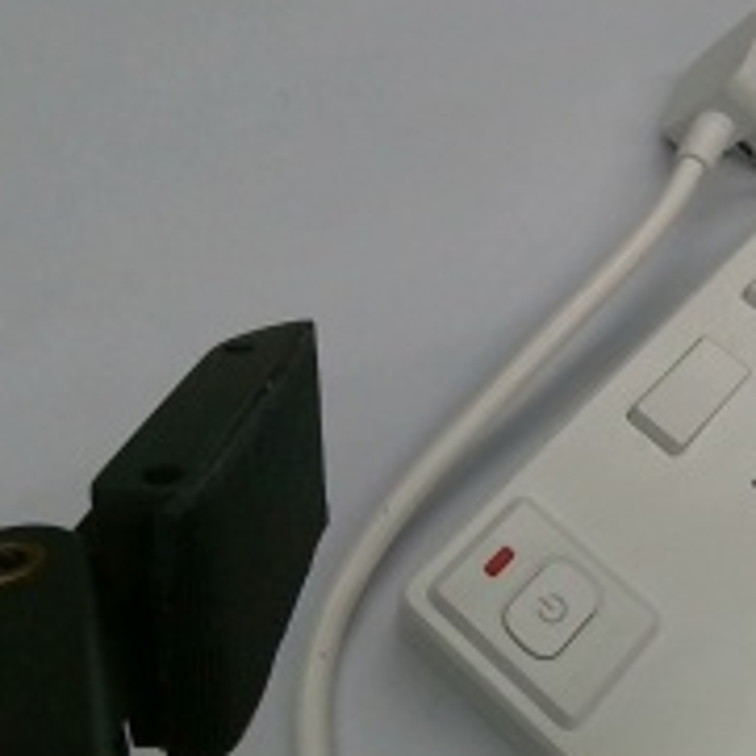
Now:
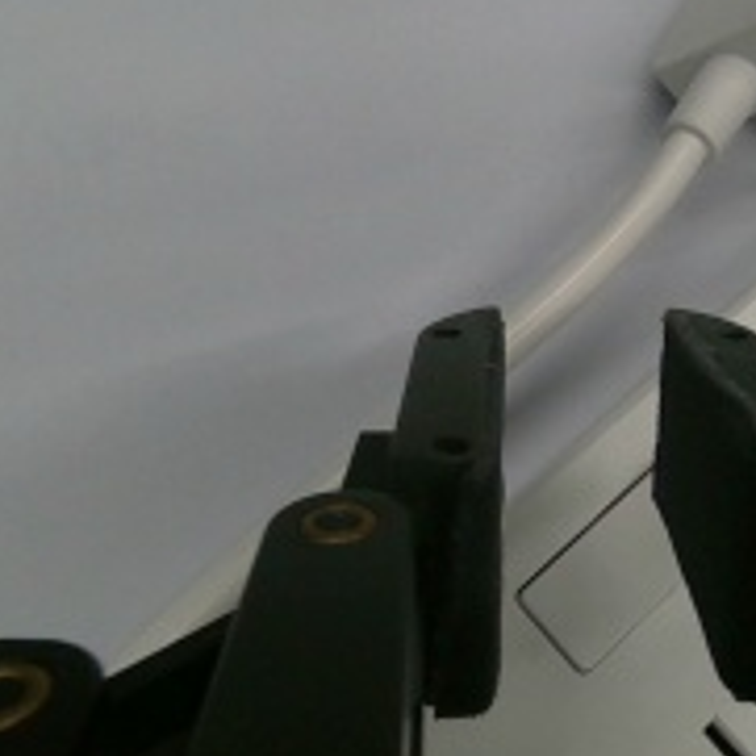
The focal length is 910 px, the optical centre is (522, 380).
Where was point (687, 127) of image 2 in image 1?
[688, 155]
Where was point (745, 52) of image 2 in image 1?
[718, 107]
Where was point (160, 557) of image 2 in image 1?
[398, 450]
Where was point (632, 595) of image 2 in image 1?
[695, 415]
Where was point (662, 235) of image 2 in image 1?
[683, 233]
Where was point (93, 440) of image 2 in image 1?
[347, 387]
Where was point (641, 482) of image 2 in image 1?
[690, 353]
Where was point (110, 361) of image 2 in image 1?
[350, 341]
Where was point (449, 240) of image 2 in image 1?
[546, 250]
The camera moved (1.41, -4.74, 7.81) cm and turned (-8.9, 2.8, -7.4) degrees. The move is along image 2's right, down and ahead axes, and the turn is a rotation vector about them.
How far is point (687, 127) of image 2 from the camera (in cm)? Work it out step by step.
Same point in image 1: (688, 155)
Lens distortion: small
With the camera's turn undone = (688, 155) rotated by (8.9, -2.8, 7.4) degrees = (688, 23)
Shift in y = 23 - 127 = -104 px
Pixels from centre = 23 - 380 = -357 px
Depth = (focal length * move down - pixels from centre * move ahead) / shift = (910 * (-4.74) - (-357) * 7.81) / (-104) = (-4313.4 - (-2788.17)) / (-104) = -1525.23 / (-104) = 14.7 cm
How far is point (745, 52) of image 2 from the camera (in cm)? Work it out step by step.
Same point in image 1: (718, 107)
Lens distortion: small
With the camera's turn undone = (718, 107) rotated by (8.9, -2.8, 7.4) degrees = (727, -25)
Shift in y = -25 - 52 = -77 px
Pixels from centre = -25 - 380 = -405 px
Depth = (focal length * move down - pixels from centre * move ahead) / shift = (910 * (-4.74) - (-405) * 7.81) / (-77) = (-4313.4 - (-3163.05)) / (-77) = -1150.35 / (-77) = 14.9 cm
